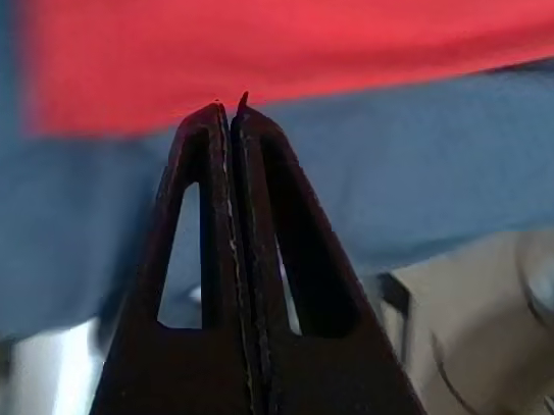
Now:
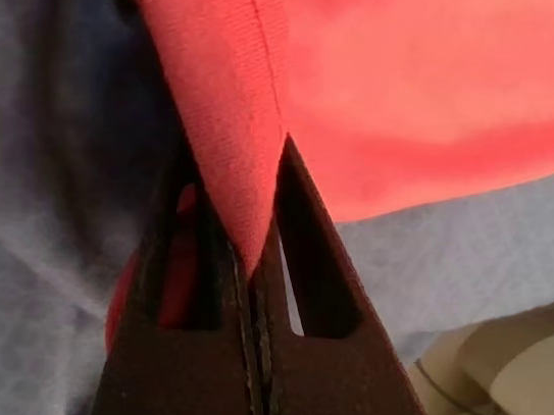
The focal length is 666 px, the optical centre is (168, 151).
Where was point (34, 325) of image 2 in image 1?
[103, 140]
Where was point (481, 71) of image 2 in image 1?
[379, 4]
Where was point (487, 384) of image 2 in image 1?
out of view
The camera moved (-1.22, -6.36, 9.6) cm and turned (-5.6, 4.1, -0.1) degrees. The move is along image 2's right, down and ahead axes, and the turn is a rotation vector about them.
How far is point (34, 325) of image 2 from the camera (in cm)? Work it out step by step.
Match in image 1: (103, 140)
Lens distortion: small
Without the rotation = (103, 140) rotated by (5.6, -4.1, 0.1) degrees = (54, 74)
Parallax in y = 74 - 325 = -251 px
Pixels from centre = 74 - 151 = -77 px
Depth = (focal length · move down - pixels from centre · move ahead) / parallax = (666 · (-6.36) - (-77) · 9.6) / (-251) = (-4235.76 - (-739.2)) / (-251) = -3496.56 / (-251) = 13.9 cm
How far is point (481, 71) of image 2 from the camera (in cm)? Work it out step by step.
Match in image 1: (379, 4)
Lens distortion: small
Without the rotation = (379, 4) rotated by (5.6, -4.1, 0.1) degrees = (333, -62)
Parallax in x = 333 - 481 = -148 px
Pixels from centre = 333 - 168 = 165 px
Depth = (focal length · move right - pixels from centre · move ahead) / parallax = (666 · (-1.22) - 165 · 9.6) / (-148) = (-812.52 - 1584) / (-148) = -2396.52 / (-148) = 16.2 cm
